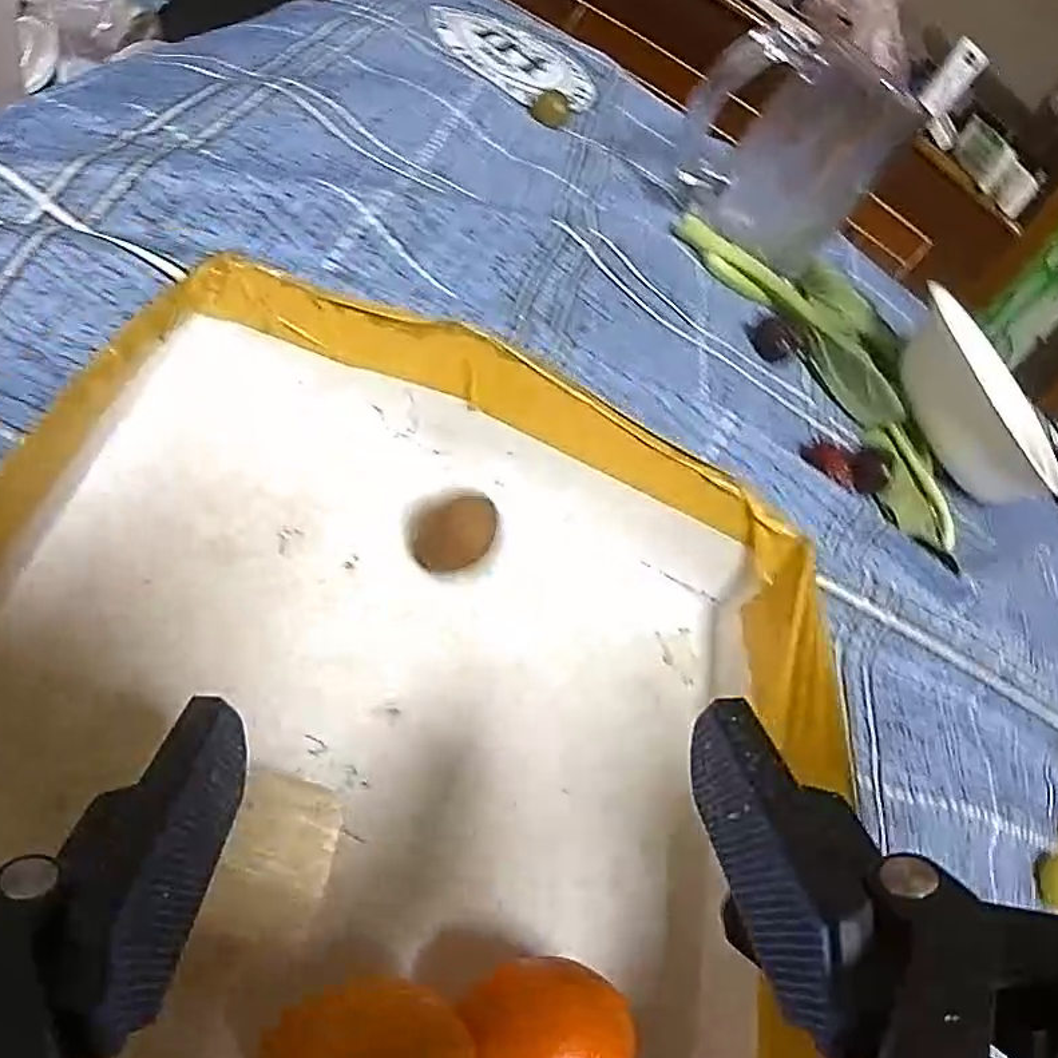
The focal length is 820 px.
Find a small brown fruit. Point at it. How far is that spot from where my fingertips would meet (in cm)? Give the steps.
Where the fingertips would meet: pixel (467, 708), depth ≈ 13.1 cm
Small brown fruit: pixel (455, 534), depth ≈ 21.2 cm
Forward = object depth - fingertip depth = 21.2 - 13.1 = 8.1 cm
Right of the fingertips ≈ -0.3 cm
Down from the fingertips ≈ -2.4 cm
Total distance = sqrt(forward^2 + right^2 + down^2) = sqrt(8.1^2 + (-0.3)^2 + (-2.4)^2) = 8.5 cm
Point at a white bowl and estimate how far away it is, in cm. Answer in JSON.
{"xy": [983, 411], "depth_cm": 36.8}
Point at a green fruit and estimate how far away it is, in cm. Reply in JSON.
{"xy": [551, 106], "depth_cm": 44.7}
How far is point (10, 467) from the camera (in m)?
0.150
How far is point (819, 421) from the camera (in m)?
0.380
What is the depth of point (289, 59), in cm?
34.7
